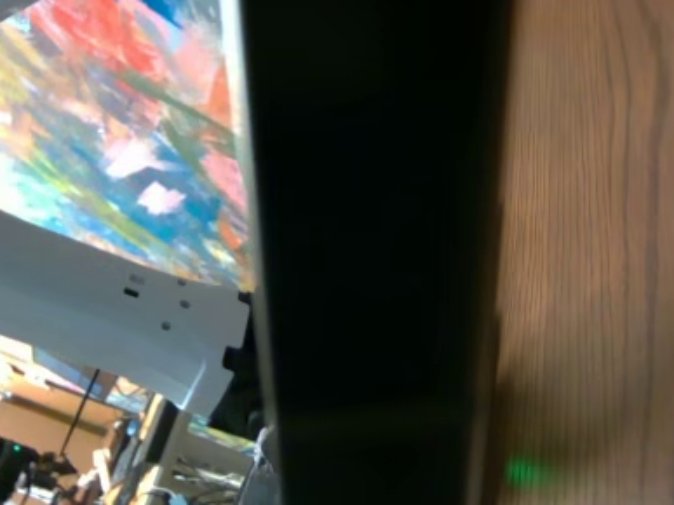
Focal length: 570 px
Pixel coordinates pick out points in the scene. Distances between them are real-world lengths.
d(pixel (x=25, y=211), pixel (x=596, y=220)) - 1.540 m
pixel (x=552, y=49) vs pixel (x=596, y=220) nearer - pixel (x=596, y=220)
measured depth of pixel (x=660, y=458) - 0.257 m
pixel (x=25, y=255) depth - 0.292 m
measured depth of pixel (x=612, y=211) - 0.350 m
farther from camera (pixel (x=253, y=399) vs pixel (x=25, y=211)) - pixel (x=25, y=211)
